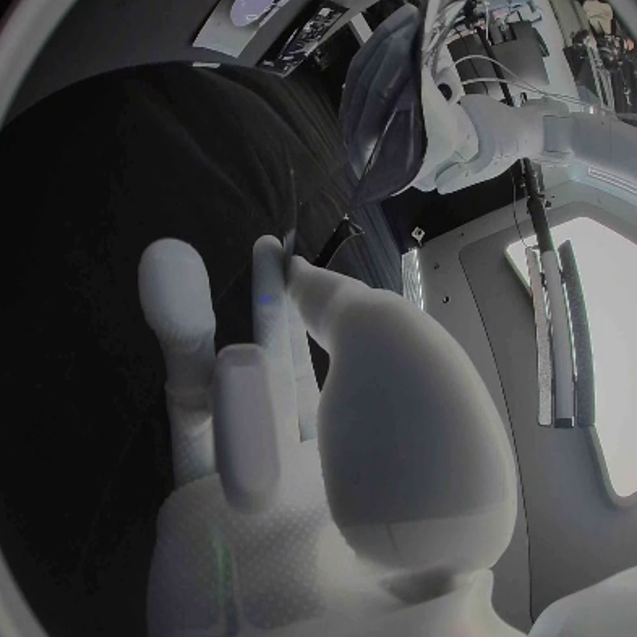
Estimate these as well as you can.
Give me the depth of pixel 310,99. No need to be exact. The z-distance from the camera to pixel 310,99 is 171 cm.
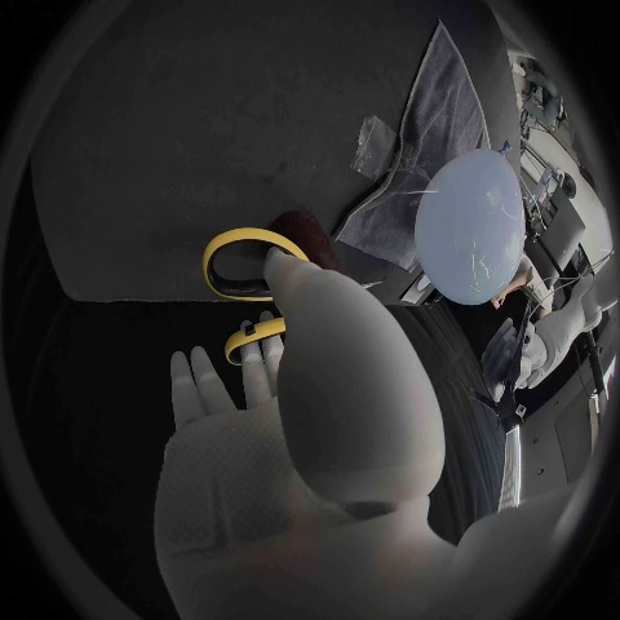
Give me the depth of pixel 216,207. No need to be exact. The z-distance from the camera to pixel 216,207 is 17 cm.
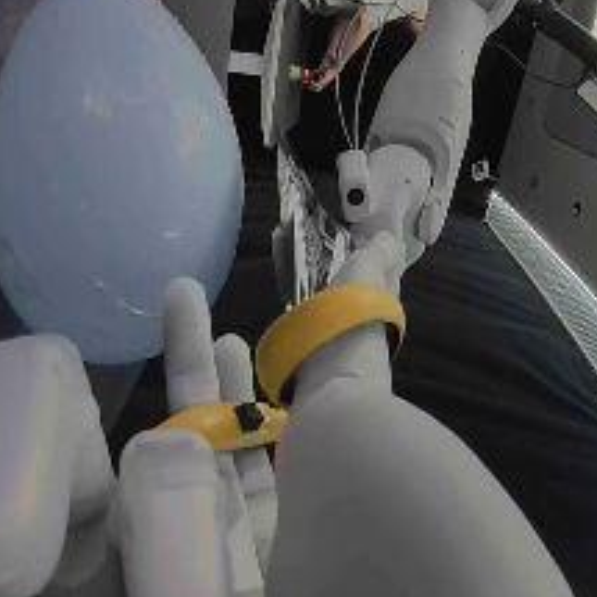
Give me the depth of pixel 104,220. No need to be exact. The z-distance from the camera to pixel 104,220 is 18 cm.
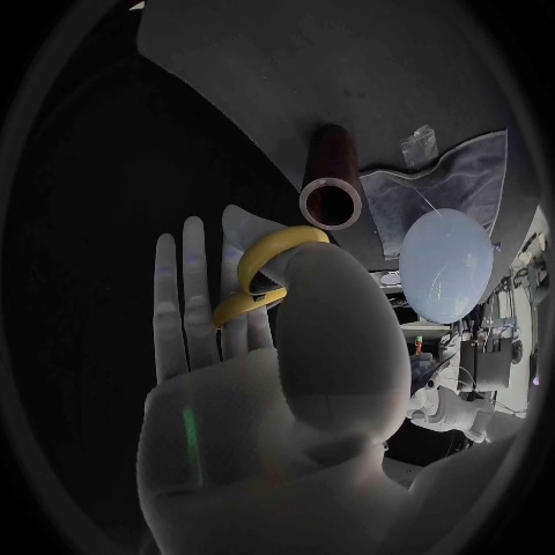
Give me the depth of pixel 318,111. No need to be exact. The z-distance from the camera to pixel 318,111 is 18 cm.
